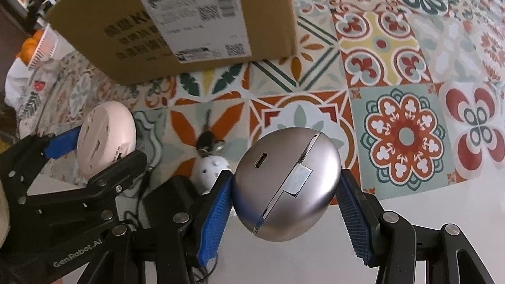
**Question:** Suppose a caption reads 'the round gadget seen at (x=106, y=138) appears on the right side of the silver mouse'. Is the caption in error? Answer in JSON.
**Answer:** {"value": "yes"}

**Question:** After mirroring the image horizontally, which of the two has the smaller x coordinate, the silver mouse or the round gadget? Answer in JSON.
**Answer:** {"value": "the silver mouse"}

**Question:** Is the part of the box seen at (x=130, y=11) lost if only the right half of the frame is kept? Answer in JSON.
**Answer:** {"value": "yes"}

